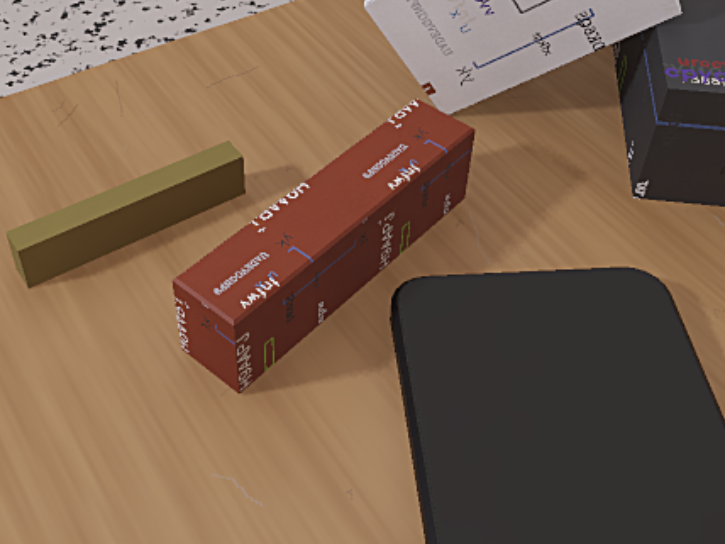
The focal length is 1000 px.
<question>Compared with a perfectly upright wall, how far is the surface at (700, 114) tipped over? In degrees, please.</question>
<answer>~0°</answer>
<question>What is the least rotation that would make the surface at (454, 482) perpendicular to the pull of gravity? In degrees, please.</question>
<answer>~0°</answer>
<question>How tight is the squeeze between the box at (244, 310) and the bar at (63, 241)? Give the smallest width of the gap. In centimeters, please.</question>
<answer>~2.9 centimetres</answer>
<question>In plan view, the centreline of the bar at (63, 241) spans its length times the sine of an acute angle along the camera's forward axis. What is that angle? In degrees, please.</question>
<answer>~36°</answer>
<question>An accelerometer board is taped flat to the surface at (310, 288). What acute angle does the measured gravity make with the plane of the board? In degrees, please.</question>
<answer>~0°</answer>
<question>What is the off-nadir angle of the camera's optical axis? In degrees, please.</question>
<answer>~42°</answer>
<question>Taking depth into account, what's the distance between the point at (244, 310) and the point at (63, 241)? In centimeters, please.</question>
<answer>~6.5 centimetres</answer>
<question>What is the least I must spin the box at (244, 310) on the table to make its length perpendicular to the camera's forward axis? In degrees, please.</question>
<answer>~50°</answer>
